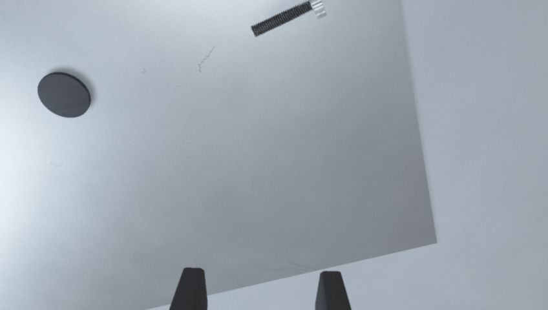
Input: Estimate how far from the lens the bolt at x=289, y=16 is. No need to be exact. Reply in plain English.
Output: In camera coordinates, the bolt at x=289, y=16 has a depth of 17 cm.
Input: Who's farther from the camera here, point x=106, y=248 or the coin at x=64, y=95? Reply in plain English.
Output: Measured from the camera, the farther of point x=106, y=248 and the coin at x=64, y=95 is point x=106, y=248.
Input: What depth would a depth sensor at the camera report for point x=75, y=90? No need to be exact. Reply in plain English.
Output: From where the picture was taken, point x=75, y=90 is about 19 cm away.
Input: Give me the range from the camera to point x=295, y=61. No need to be exact. Reply in plain English.
Output: The camera's distance to point x=295, y=61 comes out to 19 cm.
Input: Does point x=337, y=117 appear deeper in the image than point x=186, y=26?
Output: yes
